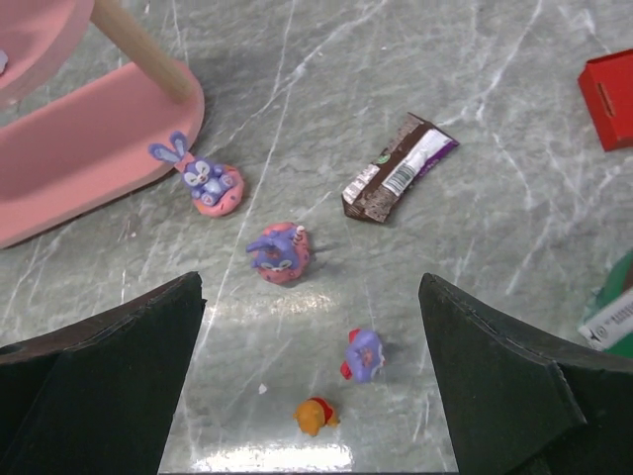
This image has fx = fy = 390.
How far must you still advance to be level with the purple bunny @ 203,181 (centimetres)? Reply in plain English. 23.0 centimeters in the pointing direction.
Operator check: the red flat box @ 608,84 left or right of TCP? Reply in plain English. I'd say right.
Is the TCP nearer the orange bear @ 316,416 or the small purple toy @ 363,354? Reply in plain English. That would be the small purple toy.
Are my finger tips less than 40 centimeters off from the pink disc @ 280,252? Yes.
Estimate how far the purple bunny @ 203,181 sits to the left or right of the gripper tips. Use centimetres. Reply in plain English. I'd say 12.7 centimeters to the left.
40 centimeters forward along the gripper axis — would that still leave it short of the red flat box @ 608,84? No.
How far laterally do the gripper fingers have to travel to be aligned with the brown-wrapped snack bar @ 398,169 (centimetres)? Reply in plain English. That's 7.5 centimeters to the right.
